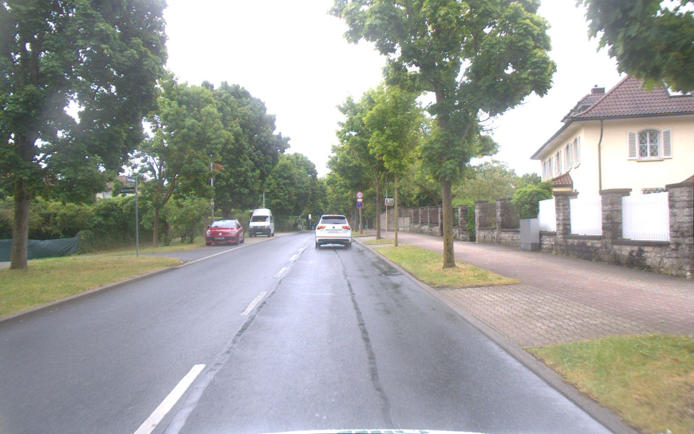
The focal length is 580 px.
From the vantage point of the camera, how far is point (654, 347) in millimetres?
5757

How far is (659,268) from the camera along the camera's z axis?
43.8ft

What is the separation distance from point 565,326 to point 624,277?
5.27 m

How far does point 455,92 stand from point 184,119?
72.2 ft

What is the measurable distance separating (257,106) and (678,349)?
50932 mm

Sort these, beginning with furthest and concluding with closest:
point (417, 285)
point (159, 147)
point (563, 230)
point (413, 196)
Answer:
point (413, 196) > point (159, 147) > point (563, 230) > point (417, 285)

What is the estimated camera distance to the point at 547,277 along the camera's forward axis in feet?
40.5

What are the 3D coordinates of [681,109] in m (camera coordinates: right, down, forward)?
(17.65, -5.30, 31.33)

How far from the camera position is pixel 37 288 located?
11.2 m

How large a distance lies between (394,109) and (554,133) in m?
16.3

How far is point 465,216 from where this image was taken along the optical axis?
33237mm

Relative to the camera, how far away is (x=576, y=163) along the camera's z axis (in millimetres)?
35171

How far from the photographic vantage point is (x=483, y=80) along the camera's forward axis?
46.6ft

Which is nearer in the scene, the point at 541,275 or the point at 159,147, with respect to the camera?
the point at 541,275

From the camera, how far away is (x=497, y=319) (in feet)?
26.4

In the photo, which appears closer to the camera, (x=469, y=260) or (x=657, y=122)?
(x=469, y=260)

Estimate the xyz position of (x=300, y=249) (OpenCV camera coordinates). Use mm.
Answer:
(-2353, 1520, 26231)

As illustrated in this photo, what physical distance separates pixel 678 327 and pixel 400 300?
458 cm

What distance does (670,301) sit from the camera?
8.79 meters

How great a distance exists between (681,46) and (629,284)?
24.5 feet

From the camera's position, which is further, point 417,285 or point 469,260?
point 469,260

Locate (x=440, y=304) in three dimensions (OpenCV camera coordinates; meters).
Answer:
(1.47, 1.46, 9.79)

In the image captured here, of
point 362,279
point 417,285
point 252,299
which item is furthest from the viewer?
point 362,279
